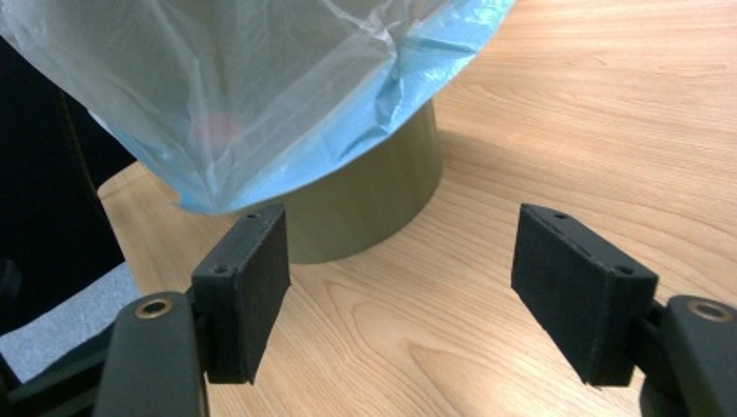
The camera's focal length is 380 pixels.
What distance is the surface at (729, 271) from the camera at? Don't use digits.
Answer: sixteen centimetres
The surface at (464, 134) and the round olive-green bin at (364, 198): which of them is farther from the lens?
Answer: the surface at (464, 134)
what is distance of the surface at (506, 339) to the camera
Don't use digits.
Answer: seventeen centimetres
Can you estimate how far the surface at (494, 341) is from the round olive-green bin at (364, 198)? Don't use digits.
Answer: ten centimetres
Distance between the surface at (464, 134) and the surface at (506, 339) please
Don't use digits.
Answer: eighteen centimetres
